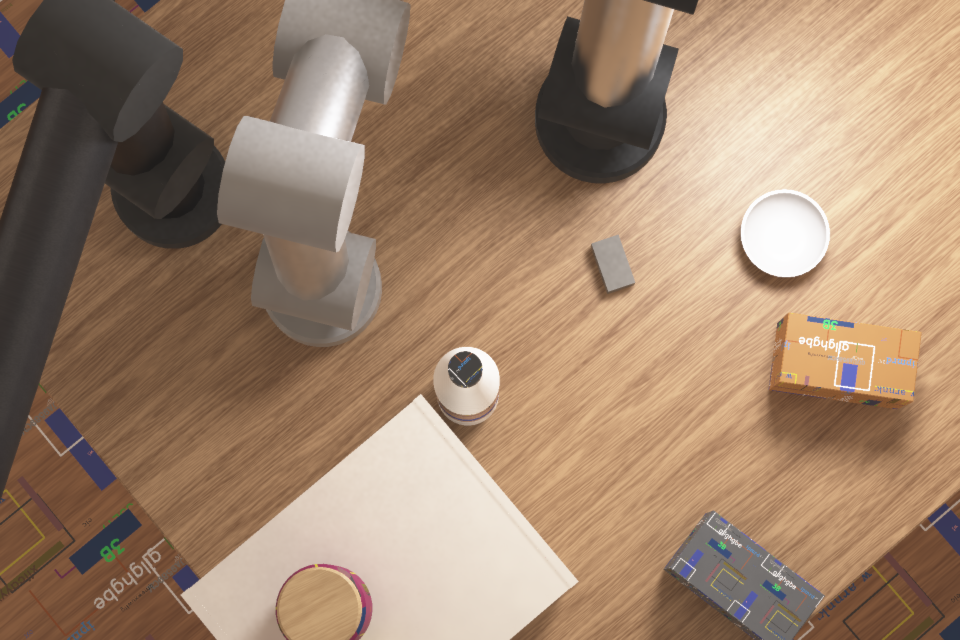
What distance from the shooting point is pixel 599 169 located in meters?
1.961

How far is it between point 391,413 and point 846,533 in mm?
453

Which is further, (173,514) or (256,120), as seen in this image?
(173,514)

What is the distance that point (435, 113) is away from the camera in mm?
2005

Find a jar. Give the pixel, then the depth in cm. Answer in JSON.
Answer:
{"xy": [323, 604], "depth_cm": 158.5}

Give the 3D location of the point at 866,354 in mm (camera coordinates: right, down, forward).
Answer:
(361, 32, 1893)

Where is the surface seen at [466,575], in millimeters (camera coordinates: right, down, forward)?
(-11, 214, 1701)

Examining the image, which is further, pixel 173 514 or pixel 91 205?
pixel 173 514

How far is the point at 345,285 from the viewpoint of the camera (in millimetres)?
1835

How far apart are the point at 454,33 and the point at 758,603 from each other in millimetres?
632

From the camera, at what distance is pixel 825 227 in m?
1.965

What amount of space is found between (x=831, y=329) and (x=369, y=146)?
1.591 ft

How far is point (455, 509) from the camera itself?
1709 mm

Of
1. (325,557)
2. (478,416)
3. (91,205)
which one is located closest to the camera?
(91,205)

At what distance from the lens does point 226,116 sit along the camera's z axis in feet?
6.579

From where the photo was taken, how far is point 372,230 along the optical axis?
6.527ft

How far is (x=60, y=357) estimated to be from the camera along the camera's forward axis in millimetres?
1974

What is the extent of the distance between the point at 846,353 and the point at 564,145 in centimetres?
33.6

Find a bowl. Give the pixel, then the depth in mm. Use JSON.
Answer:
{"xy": [785, 233], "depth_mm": 1983}
